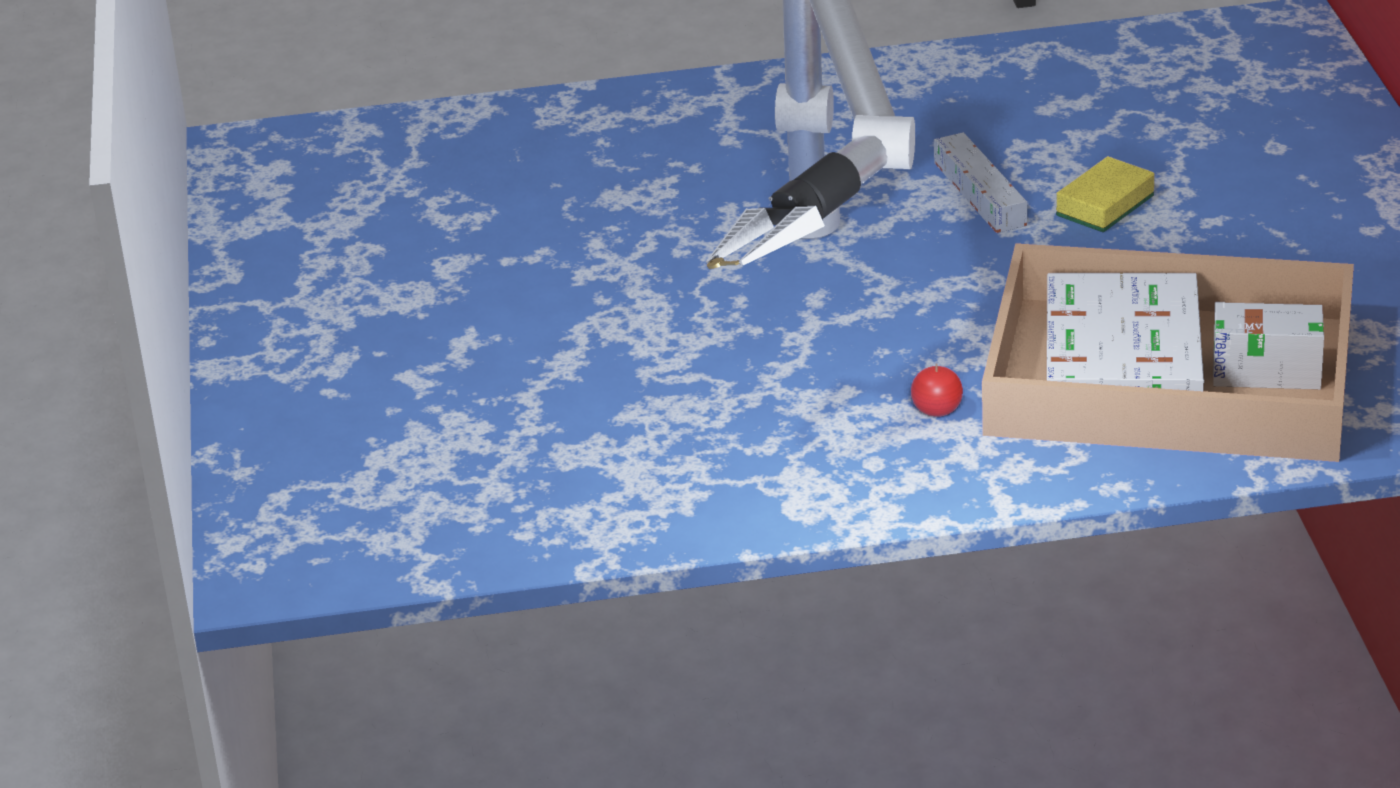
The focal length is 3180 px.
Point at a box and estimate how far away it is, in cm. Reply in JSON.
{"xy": [1124, 330], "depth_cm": 367.7}
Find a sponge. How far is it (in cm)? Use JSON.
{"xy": [1105, 194], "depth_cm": 399.1}
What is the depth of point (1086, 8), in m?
6.40
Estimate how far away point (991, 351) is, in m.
3.64
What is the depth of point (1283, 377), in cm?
366.0
